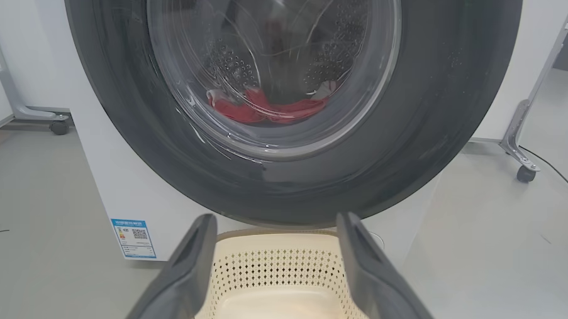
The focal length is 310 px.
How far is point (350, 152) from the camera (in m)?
0.43
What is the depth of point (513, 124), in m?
1.02
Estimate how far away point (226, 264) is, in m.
0.53
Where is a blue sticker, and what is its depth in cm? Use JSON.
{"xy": [129, 228], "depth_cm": 54.3}
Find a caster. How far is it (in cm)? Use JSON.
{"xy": [526, 174], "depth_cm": 95.7}
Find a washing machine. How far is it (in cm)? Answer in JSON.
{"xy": [289, 78], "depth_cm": 44.5}
